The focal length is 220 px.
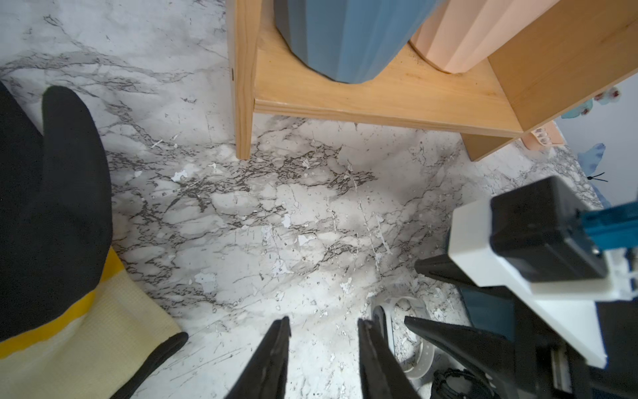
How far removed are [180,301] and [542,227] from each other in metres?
0.216

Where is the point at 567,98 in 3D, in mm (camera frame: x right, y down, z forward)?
(277, -111, 253)

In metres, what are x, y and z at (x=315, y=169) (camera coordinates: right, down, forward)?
(-0.007, -0.035, 0.248)

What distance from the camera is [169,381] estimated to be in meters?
0.153

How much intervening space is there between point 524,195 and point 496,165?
1.172 ft

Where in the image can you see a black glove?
[52,207]

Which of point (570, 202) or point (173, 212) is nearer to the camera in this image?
point (570, 202)

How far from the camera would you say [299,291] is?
0.202m

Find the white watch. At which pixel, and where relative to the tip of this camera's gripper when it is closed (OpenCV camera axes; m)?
(427,353), offset (0.106, 0.091, 0.129)

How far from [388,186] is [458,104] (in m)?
0.115

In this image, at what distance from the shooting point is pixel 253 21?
11.1cm

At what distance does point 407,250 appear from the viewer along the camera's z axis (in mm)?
257

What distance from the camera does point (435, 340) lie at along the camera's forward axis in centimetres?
17.2

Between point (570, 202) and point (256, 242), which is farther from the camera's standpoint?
point (256, 242)

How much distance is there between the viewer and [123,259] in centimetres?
16.5

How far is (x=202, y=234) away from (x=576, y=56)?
420 millimetres

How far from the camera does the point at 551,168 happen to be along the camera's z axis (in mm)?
443

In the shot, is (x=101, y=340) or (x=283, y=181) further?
(x=283, y=181)

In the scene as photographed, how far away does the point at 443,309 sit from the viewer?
0.819ft
